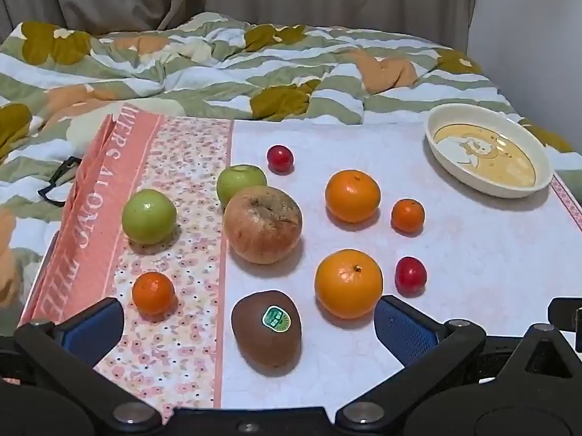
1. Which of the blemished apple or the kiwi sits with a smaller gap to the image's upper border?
the blemished apple
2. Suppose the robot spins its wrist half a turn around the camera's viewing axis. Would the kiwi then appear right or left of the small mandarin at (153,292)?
left
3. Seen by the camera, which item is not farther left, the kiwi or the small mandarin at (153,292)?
the kiwi
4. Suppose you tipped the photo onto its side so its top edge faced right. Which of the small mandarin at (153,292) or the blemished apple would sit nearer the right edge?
the blemished apple
